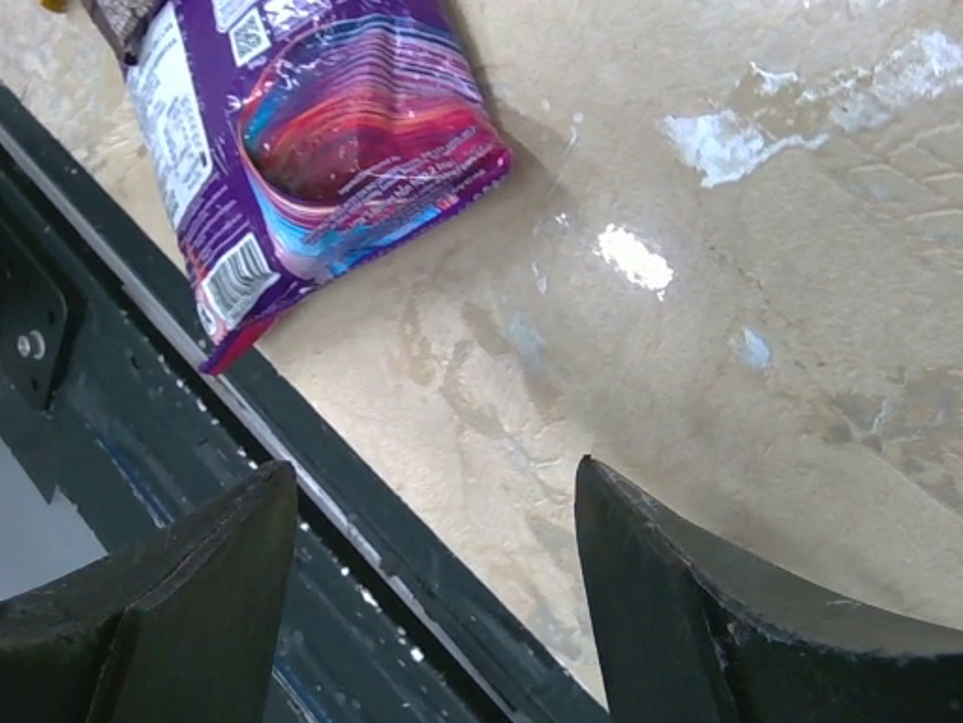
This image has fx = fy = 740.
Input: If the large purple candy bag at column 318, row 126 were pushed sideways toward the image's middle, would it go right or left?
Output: right
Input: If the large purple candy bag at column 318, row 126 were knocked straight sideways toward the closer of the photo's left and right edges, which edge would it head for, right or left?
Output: left
